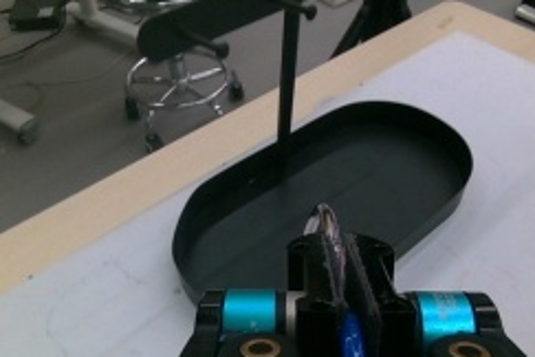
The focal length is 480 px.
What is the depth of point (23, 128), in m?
1.42
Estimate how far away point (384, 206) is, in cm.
43.5
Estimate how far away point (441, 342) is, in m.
0.07
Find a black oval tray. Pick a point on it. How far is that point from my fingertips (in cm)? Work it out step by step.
Where the fingertips would meet: pixel (331, 282), depth ≈ 11.4 cm
Black oval tray: pixel (377, 161), depth ≈ 47.1 cm
Forward = object depth - fingertip depth = 47.1 - 11.4 = 35.7 cm
Right of the fingertips ≈ 7.6 cm
Down from the fingertips ≈ -9.6 cm
Distance = √(forward² + right² + down²) = √(35.7² + 7.6² + (-9.6)²) = 37.7 cm
